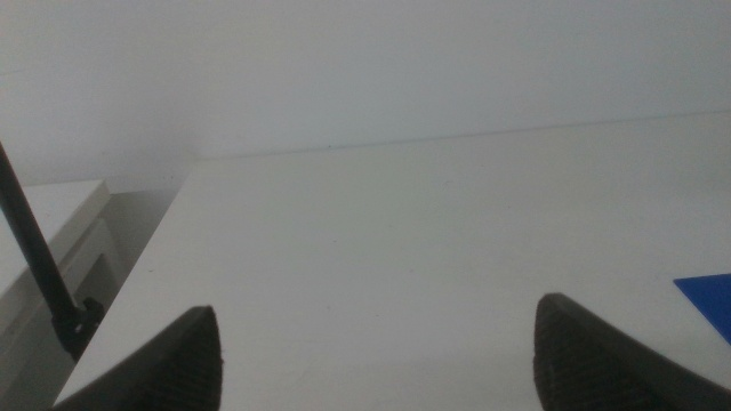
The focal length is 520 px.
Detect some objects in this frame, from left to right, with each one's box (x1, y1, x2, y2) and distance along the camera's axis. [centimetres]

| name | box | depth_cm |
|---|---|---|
| black metal pole | [0, 143, 104, 361] | 44.2 |
| blue flat sheet | [674, 274, 731, 344] | 34.6 |

